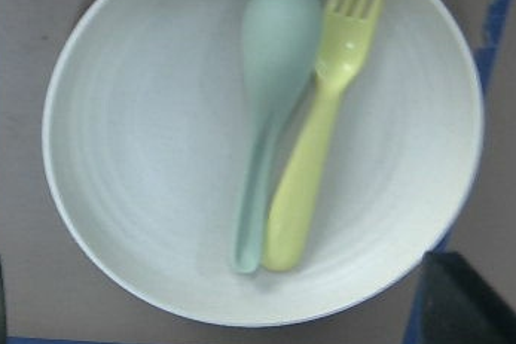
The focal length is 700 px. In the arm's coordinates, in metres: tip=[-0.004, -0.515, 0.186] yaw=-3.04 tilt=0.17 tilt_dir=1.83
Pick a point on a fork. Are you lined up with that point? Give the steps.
Fork: at (354, 3)
Going straight down, the gripper lands at: (182, 43)
Gap right in the image: about 0.074 m
Gap up in the image: about 0.021 m
Image right, in the arm's axes = (cos(yaw), sin(yaw)) = (cos(-3.04), sin(-3.04)) = (-0.995, -0.101)
Image up, in the arm's axes = (-sin(yaw), cos(yaw)) = (0.101, -0.995)
Move = gap right * image right + gap up * image up = 0.074 * (-0.995, -0.101) + 0.021 * (0.101, -0.995) = (-0.072, -0.028) m
Goal = tip + move = (-0.004, -0.515) + (-0.072, -0.028) = (-0.076, -0.543) m
Distance to move = sqrt((-0.072)^2 + (-0.028)^2) = 0.077 m
Lined up (within 0.02 m)? 0.077 >= 0.02, so no
